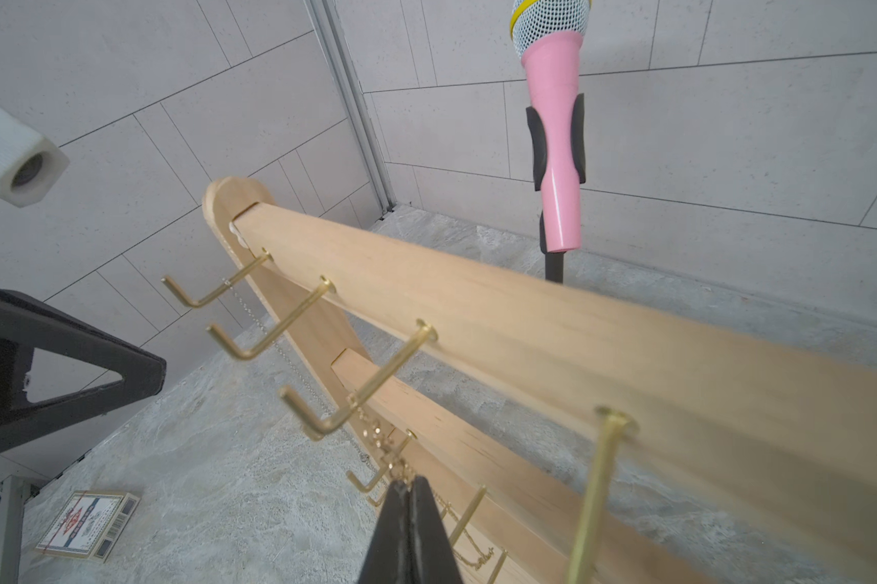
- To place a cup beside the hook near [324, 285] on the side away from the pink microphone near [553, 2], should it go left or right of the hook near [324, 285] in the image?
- Left.
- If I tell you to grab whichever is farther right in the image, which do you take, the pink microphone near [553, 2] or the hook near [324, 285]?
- The pink microphone.
